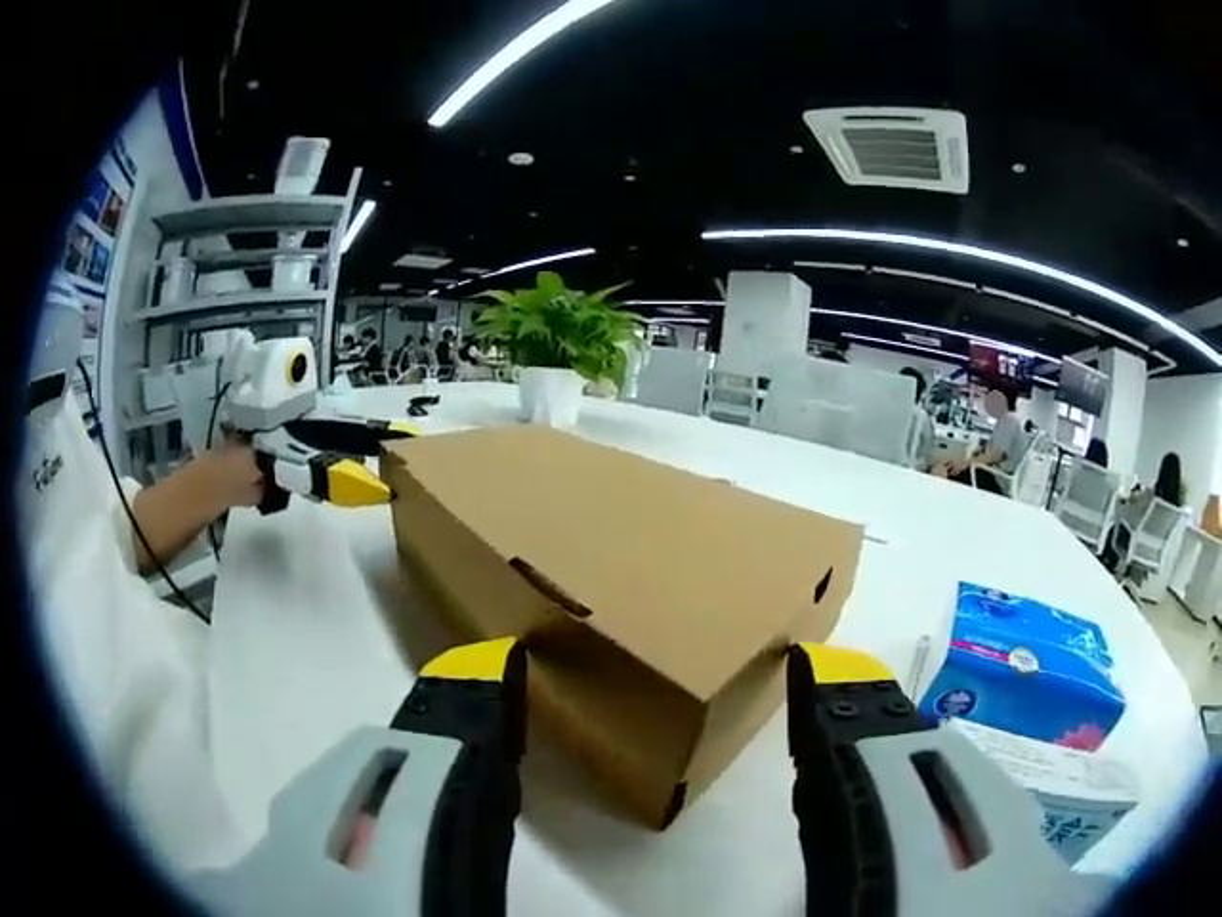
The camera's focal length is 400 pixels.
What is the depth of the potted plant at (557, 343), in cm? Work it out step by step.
Real size ≈ 25.7 cm
Opposite edges: (515, 365), (623, 311)
Apparent size = √((623 − 515)² + (365 − 311)²) = 121 px
Distance from the camera = focal length × real size ÷ apparent size = 400 × 25.7 ÷ 121 = 85.0 cm
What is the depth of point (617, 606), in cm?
10.6
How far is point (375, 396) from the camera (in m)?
1.119
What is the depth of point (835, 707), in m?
0.069
